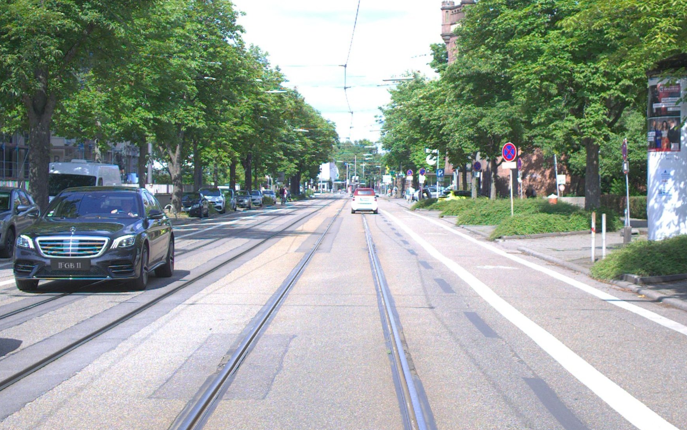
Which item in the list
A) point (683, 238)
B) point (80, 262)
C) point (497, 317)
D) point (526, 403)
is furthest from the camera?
point (683, 238)

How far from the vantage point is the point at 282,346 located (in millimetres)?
12783

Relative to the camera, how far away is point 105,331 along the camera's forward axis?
14149 millimetres

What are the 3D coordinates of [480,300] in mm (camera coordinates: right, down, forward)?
(1907, 1180, 18708)

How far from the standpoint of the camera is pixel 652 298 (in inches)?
779

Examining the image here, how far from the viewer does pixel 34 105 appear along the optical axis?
38.1 m

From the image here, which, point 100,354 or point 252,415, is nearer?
point 252,415

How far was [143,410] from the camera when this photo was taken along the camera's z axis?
9.23 meters

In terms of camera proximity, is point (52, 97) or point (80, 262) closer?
point (80, 262)

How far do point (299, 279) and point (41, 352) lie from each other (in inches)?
403

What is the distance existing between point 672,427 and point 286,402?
2683mm

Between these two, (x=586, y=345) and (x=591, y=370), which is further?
(x=586, y=345)

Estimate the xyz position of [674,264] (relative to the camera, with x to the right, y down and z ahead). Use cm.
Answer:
(560, 84, 2277)

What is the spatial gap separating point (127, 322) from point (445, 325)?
3.62 metres

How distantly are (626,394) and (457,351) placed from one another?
104 inches

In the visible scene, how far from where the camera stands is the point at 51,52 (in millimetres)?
32222

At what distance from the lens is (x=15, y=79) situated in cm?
3502

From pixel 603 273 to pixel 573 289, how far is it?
3464mm

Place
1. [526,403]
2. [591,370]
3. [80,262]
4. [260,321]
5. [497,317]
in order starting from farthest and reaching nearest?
1. [80,262]
2. [497,317]
3. [260,321]
4. [591,370]
5. [526,403]

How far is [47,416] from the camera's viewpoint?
8.92m

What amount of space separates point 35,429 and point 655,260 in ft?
53.0

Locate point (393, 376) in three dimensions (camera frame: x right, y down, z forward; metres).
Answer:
(0.41, 1.30, 10.91)

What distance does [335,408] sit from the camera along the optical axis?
920cm
